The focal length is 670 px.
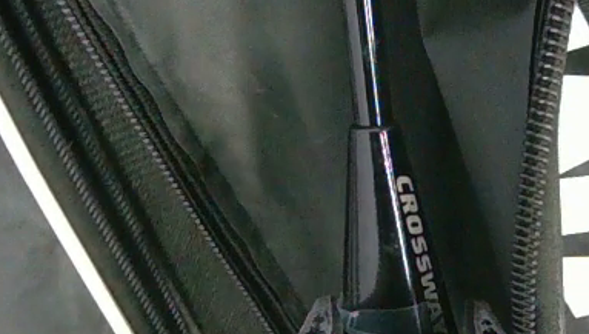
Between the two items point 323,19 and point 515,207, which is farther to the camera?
point 323,19

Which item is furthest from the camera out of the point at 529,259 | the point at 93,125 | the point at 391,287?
the point at 93,125

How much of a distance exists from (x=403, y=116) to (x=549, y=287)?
2.33 inches

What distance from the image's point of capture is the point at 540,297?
6.27 inches

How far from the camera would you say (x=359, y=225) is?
132 millimetres

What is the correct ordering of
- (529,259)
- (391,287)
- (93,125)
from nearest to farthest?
(391,287) → (529,259) → (93,125)

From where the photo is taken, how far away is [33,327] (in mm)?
173

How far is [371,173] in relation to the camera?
0.433 feet

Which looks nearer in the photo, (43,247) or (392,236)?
(392,236)

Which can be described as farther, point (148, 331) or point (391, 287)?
point (148, 331)

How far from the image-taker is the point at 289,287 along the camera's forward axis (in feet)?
0.634

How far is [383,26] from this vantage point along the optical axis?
0.138m

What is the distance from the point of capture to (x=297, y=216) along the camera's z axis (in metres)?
0.191

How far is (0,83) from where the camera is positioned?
16.9 centimetres

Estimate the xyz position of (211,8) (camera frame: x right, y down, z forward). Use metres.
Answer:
(-0.020, -0.040, 0.182)

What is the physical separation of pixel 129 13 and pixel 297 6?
4.1cm

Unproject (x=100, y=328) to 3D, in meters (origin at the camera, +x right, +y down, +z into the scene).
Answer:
(-0.048, 0.041, 0.176)

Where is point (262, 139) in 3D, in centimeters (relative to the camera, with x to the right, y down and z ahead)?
(-0.8, -0.7, 18.7)

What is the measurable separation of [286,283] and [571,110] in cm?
9.9

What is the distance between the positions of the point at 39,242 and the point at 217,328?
0.165ft

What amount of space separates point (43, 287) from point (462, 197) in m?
0.106

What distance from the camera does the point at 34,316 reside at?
173 mm

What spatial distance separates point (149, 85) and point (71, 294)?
56 mm
